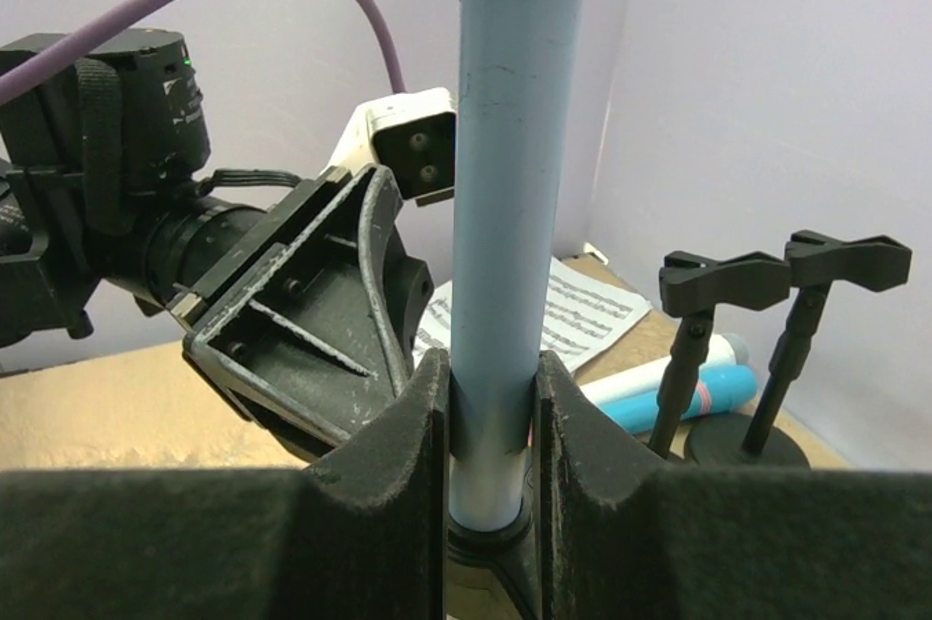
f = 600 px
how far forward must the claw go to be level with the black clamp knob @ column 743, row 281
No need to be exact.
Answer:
Something like 16 cm.
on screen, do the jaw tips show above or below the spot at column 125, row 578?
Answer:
In the frame, the jaw tips are above the spot at column 125, row 578.
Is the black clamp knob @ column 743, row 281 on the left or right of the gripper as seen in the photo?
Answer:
Should be right.
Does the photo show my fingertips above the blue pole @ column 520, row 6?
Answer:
No.
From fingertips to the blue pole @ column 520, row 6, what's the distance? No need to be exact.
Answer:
About 9 cm straight-line.
